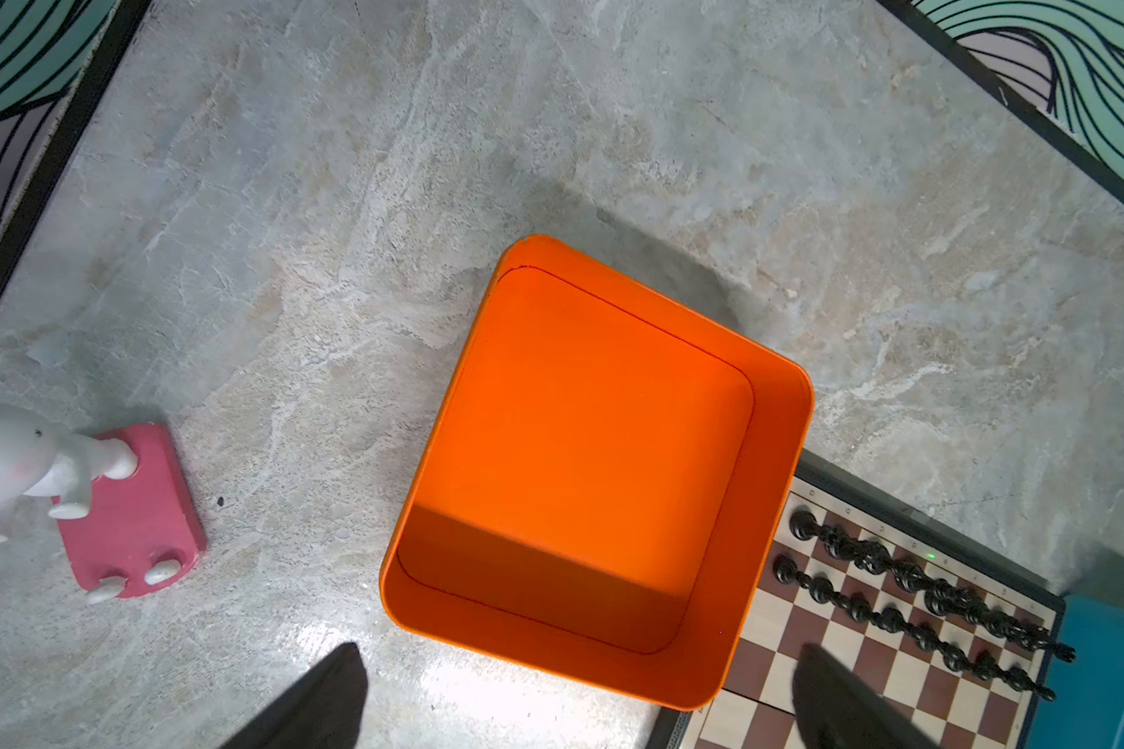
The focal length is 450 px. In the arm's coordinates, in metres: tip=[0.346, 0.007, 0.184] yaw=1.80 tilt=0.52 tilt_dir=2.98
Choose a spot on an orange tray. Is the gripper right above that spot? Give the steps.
Orange tray: at (598, 495)
Where the gripper would land: (511, 505)
Error right in the image ~ 0.052 m
Error up in the image ~ 0.003 m
Image right, in the arm's axes = (cos(yaw), sin(yaw)) = (cos(1.80), sin(1.80)) = (-0.227, 0.974)
Image up, in the arm's axes = (-sin(yaw), cos(yaw)) = (-0.974, -0.227)
Move = error right * image right + error up * image up = 0.052 * (-0.227, 0.974) + 0.003 * (-0.974, -0.227) = (-0.015, 0.050) m
Target = tip + move = (0.346, 0.007) + (-0.015, 0.050) = (0.331, 0.057) m
Length of the move = sqrt((-0.015)**2 + 0.050**2) = 0.052 m
Lined up (within 0.02 m)? 0.052 >= 0.02, so no
